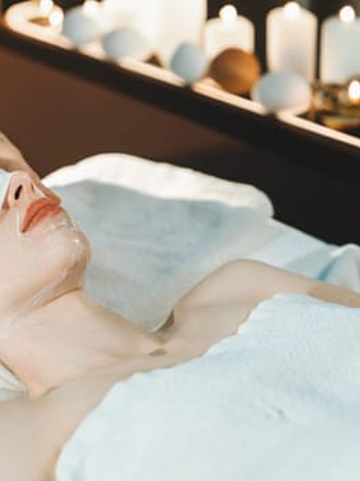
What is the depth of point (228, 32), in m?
2.594
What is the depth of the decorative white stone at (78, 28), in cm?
292.8
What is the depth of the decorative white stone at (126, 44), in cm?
280.5
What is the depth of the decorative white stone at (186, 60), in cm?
258.8
